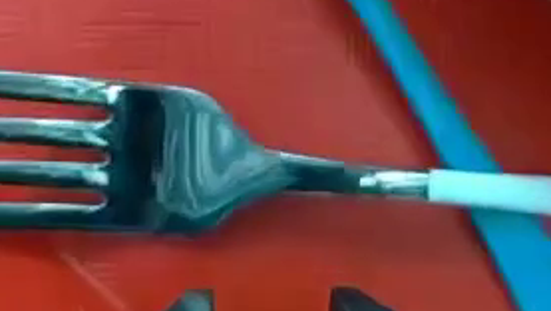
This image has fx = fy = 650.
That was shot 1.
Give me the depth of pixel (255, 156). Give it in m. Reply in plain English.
Pixel (255, 156) lies at roughly 0.113 meters from the camera.
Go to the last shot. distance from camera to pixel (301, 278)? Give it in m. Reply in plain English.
From where the picture was taken, pixel (301, 278) is about 0.119 meters away.
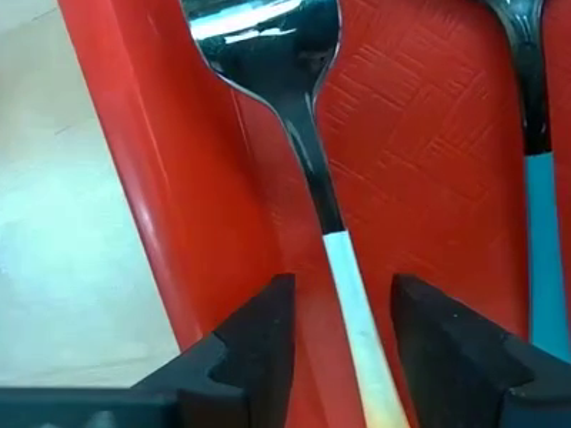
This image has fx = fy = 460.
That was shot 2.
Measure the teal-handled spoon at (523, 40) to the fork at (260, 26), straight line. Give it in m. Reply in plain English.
The segment joining the teal-handled spoon at (523, 40) and the fork at (260, 26) has a length of 0.052 meters.
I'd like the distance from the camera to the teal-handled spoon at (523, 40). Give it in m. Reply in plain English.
From the viewpoint of this photo, the teal-handled spoon at (523, 40) is 0.088 meters away.
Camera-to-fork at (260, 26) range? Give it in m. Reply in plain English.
The depth at the fork at (260, 26) is 0.080 meters.
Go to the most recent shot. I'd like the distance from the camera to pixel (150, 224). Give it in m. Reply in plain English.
Looking through the camera, pixel (150, 224) is about 0.086 meters away.
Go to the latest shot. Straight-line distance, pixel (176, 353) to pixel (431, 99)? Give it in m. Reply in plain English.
Measured point to point, pixel (176, 353) and pixel (431, 99) are 0.095 meters apart.
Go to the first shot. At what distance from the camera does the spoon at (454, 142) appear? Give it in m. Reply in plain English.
The spoon at (454, 142) appears at a camera distance of 0.122 meters.
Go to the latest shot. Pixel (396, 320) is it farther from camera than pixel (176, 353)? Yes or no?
no
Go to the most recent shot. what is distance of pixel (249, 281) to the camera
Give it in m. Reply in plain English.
Pixel (249, 281) has a depth from the camera of 0.102 meters.
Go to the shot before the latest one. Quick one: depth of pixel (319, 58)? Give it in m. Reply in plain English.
Measured from the camera, pixel (319, 58) is 0.120 meters away.
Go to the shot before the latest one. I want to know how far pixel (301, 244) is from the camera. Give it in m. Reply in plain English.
Pixel (301, 244) sits 0.119 meters from the camera.
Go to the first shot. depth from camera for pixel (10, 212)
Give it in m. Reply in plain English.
Pixel (10, 212) sits 0.109 meters from the camera.
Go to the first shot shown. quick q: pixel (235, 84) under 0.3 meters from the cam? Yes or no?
yes
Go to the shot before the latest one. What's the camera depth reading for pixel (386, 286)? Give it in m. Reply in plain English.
Measured from the camera, pixel (386, 286) is 0.121 meters away.
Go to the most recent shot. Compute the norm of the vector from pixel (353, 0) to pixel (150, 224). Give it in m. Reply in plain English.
Measured in 3D, the distance from pixel (353, 0) to pixel (150, 224) is 0.062 meters.
